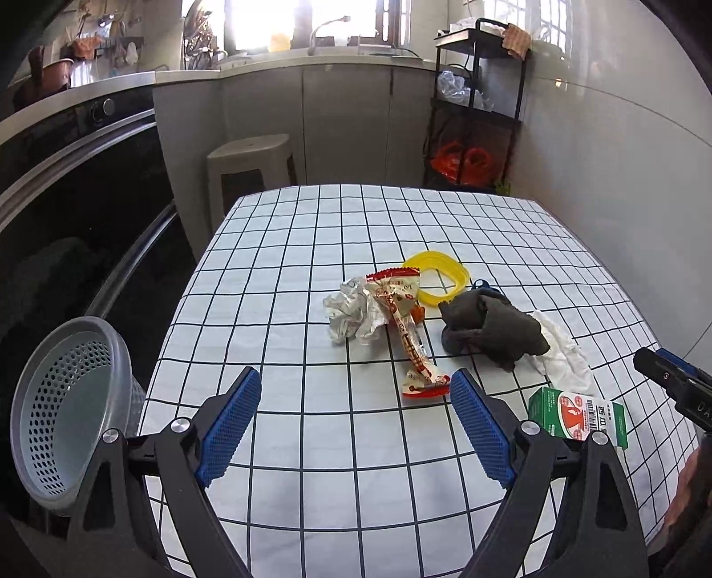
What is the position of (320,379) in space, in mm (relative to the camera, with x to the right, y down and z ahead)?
(-30, 69, 222)

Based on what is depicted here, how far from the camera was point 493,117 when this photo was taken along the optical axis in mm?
630

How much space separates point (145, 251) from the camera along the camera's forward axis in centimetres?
52.5

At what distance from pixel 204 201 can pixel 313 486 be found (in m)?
0.979

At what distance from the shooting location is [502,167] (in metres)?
0.767

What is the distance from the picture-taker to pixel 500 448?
64mm

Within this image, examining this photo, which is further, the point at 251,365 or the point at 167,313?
the point at 167,313

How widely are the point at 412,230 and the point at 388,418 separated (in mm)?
284

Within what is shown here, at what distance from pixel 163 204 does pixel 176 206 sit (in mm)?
70

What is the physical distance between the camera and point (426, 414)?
0.650ft

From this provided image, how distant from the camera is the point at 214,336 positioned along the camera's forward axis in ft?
0.814

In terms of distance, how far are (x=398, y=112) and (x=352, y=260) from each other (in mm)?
936

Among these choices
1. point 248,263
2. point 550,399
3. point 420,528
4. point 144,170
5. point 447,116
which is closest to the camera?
point 420,528

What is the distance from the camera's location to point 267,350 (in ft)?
0.789

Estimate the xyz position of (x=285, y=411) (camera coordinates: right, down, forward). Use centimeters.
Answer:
(-5.6, 9.0, 19.9)

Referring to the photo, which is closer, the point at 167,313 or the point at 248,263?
the point at 248,263

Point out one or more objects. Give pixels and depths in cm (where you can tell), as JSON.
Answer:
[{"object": "red-and-white snack wrapper", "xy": [401, 320], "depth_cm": 20.5}, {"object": "black rack", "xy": [476, 111], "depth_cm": 61.9}, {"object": "beige stool", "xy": [249, 165], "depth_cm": 74.9}, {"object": "dark grey cloth", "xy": [490, 329], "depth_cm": 18.9}, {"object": "yellow ring lid", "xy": [438, 276]}, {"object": "green-and-white carton", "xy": [579, 411]}]

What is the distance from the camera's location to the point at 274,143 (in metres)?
0.772
